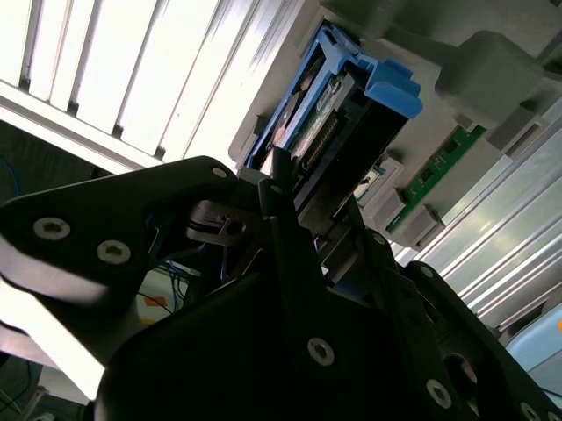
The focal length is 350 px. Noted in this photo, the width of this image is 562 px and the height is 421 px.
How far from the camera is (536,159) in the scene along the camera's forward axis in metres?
0.301

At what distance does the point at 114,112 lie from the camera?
0.296 m

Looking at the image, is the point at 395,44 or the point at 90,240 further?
the point at 395,44

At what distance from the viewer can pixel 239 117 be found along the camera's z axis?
29.3 centimetres

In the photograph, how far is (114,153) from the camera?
31.8cm

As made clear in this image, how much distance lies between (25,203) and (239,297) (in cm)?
4.8

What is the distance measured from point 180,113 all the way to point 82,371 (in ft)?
0.852

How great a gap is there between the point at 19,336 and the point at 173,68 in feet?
0.791

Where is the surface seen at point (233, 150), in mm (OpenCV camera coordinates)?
(-41, -50, 301)

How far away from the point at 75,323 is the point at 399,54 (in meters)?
0.264

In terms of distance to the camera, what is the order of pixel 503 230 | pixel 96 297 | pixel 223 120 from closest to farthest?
pixel 96 297, pixel 223 120, pixel 503 230

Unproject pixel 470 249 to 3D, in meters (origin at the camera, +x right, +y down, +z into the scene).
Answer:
(0.196, 0.042, 0.356)

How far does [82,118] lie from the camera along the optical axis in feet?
0.986

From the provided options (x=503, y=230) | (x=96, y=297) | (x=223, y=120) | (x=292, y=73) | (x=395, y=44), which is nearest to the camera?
(x=96, y=297)

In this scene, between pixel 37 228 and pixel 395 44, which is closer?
pixel 37 228

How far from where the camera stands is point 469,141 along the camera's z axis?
0.861 feet

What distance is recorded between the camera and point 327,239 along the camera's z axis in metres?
0.138

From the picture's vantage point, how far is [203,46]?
26.4cm

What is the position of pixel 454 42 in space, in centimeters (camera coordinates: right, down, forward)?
(12.7, -12.1, 25.0)

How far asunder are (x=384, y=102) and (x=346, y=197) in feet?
0.121

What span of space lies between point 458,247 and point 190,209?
332mm

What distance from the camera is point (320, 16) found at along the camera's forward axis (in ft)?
0.764

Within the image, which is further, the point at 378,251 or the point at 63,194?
the point at 378,251
